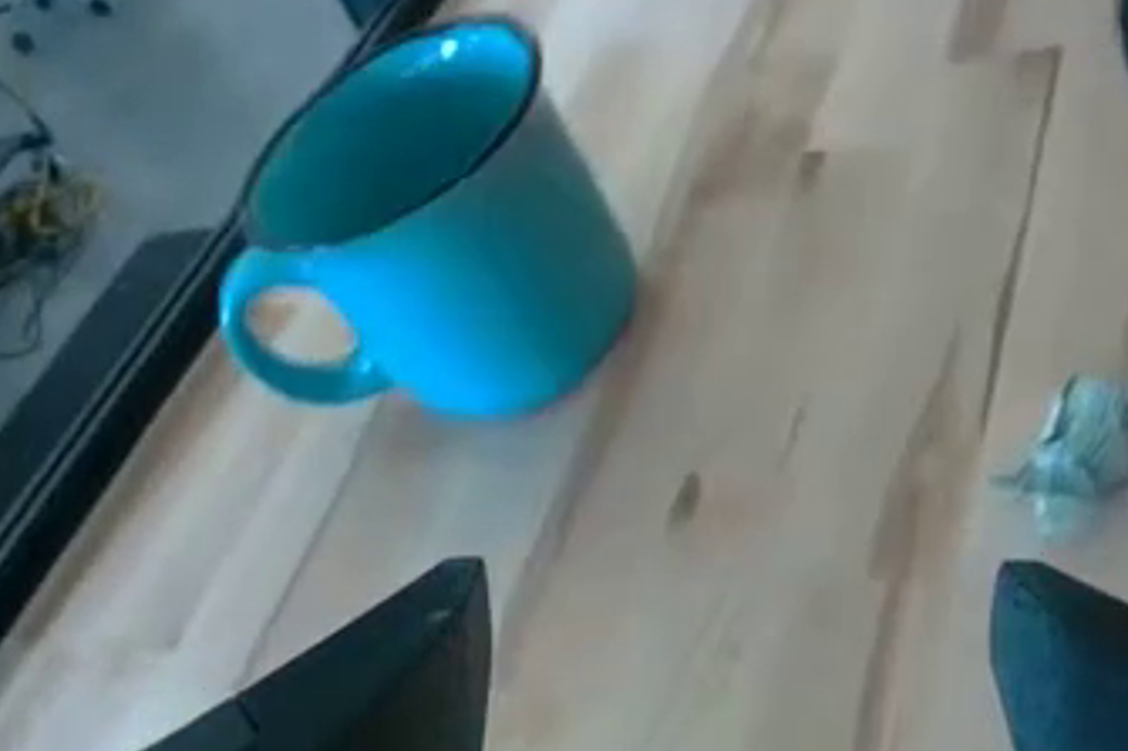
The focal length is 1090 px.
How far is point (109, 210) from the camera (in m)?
2.762
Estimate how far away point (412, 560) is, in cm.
35.9
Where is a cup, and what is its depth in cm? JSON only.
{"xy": [429, 217], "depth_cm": 31.4}
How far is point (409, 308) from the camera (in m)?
0.340
